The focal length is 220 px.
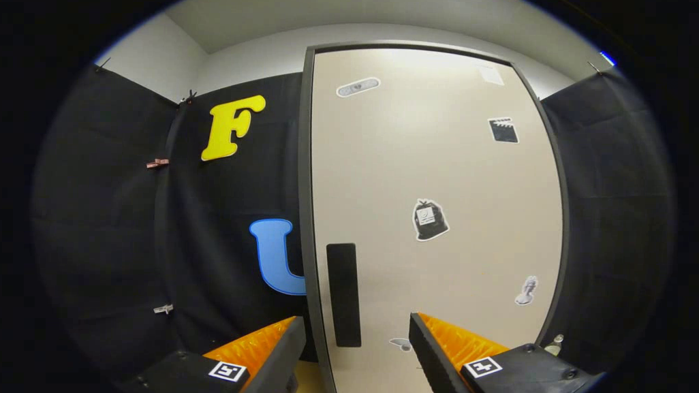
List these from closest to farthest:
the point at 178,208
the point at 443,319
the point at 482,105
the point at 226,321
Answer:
1. the point at 443,319
2. the point at 482,105
3. the point at 226,321
4. the point at 178,208

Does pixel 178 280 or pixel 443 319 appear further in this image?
pixel 178 280

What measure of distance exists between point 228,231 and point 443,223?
75.1 centimetres

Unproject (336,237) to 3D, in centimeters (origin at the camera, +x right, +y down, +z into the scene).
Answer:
(-1.4, 5.0, 23.3)

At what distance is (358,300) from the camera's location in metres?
0.219

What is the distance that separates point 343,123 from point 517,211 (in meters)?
0.242

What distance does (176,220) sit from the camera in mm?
749

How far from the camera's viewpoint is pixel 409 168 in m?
0.238

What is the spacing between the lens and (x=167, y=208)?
2.472 ft

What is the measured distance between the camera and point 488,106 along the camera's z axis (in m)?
0.239

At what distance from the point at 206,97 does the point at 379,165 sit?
1.083 metres

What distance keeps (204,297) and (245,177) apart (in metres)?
0.587

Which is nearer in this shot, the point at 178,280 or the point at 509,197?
the point at 509,197

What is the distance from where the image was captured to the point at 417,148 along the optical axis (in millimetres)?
241

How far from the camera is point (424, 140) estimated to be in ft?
0.791

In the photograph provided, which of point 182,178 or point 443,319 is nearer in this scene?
point 443,319

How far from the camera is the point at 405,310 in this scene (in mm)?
214

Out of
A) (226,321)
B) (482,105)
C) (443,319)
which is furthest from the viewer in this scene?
(226,321)

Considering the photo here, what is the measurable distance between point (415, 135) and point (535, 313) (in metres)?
0.328

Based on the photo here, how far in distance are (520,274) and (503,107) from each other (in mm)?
259

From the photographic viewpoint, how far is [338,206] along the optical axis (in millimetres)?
238

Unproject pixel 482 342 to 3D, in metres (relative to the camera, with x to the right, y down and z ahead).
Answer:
(0.067, 0.082, 0.073)

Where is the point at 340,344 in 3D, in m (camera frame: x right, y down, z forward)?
(-0.013, 0.200, 0.211)
